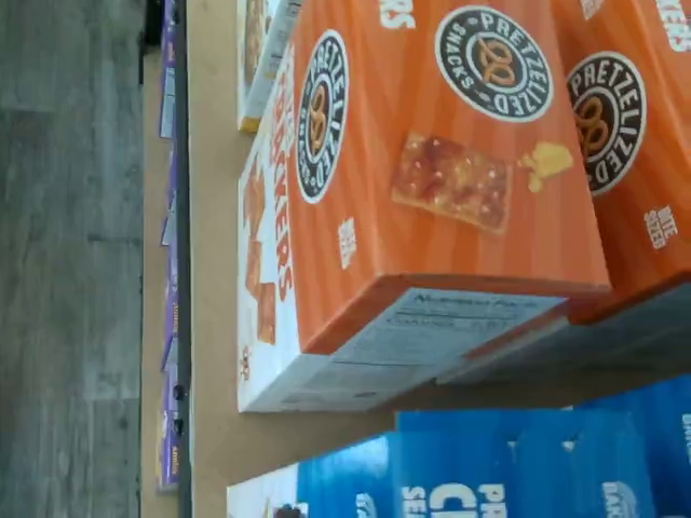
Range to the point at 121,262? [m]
Its depth is about 1.074 m.

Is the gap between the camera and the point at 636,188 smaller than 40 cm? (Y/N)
Y.

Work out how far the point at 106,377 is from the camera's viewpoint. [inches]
39.5 in.

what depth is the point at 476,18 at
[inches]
7.9 in from the camera.

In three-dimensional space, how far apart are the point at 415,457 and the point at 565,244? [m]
I get 0.076 m.

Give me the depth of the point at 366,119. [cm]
It's 17.9 cm away.

